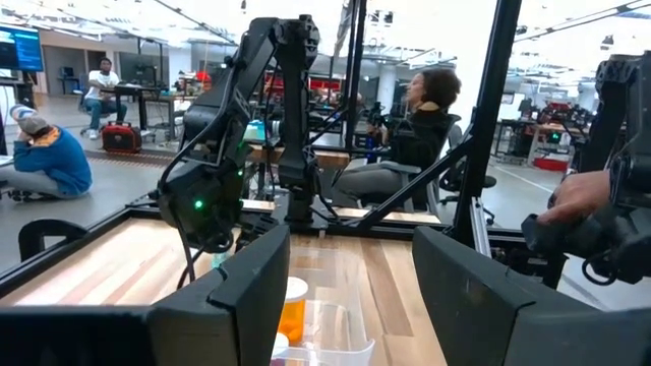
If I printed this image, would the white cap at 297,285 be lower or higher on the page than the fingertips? The white cap at 297,285 is lower in the image.
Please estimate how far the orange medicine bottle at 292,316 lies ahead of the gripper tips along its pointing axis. Close to 9.0in.
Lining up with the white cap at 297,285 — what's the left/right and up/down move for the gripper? Shift 1.9in to the left and 7.8in down.
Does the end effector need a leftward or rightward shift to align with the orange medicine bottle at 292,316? Easy: left.
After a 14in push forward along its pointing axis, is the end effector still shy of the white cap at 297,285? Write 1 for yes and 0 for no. 0
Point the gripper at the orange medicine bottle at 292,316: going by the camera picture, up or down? Shift down, then it points at the orange medicine bottle at 292,316.
